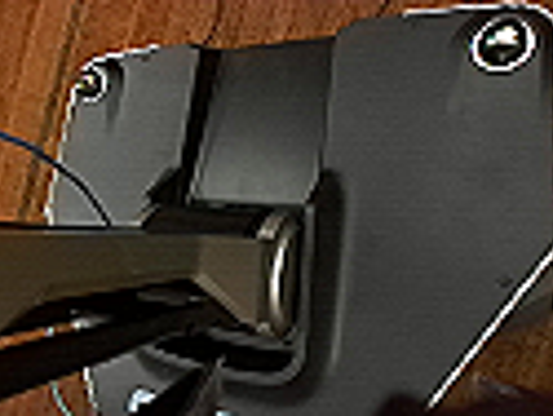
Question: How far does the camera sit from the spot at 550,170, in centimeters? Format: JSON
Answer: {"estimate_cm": 36.7}

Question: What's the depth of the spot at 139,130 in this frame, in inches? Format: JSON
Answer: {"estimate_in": 21.9}

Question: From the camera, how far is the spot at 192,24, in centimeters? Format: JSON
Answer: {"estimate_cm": 87.2}

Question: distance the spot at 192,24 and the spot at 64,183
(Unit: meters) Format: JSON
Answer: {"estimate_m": 0.478}

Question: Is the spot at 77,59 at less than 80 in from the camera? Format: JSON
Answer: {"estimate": true}

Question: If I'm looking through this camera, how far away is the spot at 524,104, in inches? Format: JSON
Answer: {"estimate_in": 15.0}

